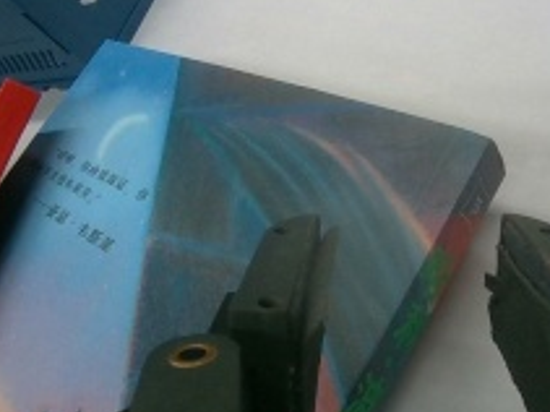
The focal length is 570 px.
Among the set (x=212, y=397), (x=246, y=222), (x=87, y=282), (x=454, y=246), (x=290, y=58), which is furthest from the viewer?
(x=290, y=58)

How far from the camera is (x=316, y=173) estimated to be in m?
0.148

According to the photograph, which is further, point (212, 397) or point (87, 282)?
point (87, 282)

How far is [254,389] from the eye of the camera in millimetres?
73

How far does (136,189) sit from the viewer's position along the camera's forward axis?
180 mm

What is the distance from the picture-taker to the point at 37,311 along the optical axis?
177 mm

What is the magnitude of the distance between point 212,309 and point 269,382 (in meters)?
0.071

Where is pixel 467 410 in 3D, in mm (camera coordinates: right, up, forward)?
(46, -49, 130)

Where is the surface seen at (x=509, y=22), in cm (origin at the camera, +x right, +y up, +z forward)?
(7.9, 6.2, 18.2)

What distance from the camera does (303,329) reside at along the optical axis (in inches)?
2.91

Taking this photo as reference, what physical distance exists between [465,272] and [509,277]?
60 millimetres

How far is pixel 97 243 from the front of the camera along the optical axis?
177 millimetres

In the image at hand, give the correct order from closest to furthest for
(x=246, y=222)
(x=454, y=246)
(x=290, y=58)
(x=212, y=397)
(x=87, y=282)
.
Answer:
(x=212, y=397) → (x=454, y=246) → (x=246, y=222) → (x=87, y=282) → (x=290, y=58)

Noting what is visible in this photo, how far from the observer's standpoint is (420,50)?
7.75 inches

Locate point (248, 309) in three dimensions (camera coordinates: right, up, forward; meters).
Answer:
(-0.003, -0.013, 0.072)

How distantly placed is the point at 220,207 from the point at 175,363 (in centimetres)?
9.2

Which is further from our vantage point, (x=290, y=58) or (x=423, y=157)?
(x=290, y=58)

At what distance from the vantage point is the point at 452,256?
129mm

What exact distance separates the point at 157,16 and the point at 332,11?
112 millimetres

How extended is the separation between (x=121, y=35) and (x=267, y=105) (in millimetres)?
164

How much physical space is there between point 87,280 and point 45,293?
0.017 metres

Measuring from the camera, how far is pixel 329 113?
0.510 ft
